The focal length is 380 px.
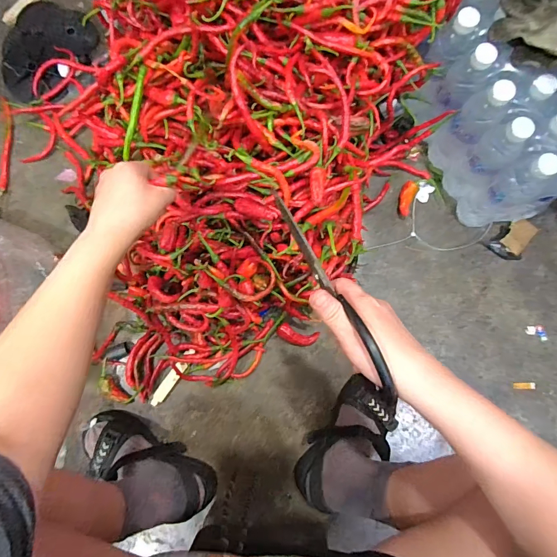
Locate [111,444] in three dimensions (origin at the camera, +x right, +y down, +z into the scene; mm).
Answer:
(-273, 272, 624)

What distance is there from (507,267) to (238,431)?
58.4cm

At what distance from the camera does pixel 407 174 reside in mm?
722

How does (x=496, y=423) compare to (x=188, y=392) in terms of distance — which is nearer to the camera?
(x=496, y=423)

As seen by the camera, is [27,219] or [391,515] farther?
[27,219]

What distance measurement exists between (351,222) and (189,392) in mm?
424

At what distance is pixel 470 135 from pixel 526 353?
41.4 centimetres

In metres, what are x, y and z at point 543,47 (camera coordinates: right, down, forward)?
(0.354, -0.310, 0.497)

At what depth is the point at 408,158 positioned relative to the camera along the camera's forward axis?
0.744 metres

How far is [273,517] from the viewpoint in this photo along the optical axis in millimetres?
666

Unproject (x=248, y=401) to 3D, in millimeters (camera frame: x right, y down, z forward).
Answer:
(-54, 222, 684)

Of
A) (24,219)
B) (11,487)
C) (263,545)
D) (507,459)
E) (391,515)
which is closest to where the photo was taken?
(11,487)

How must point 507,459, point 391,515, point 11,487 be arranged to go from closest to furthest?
point 11,487 < point 507,459 < point 391,515

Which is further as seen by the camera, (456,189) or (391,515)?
(456,189)

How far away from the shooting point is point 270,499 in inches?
26.54

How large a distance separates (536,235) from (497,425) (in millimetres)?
564

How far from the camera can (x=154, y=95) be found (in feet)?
1.817

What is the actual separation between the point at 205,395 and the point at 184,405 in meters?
0.045

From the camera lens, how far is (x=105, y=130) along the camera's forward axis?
0.576 meters

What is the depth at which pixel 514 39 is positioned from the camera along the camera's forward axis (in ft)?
1.673

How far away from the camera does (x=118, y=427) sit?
2.114ft

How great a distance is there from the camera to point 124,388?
2.261ft

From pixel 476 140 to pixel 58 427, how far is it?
26.14 inches
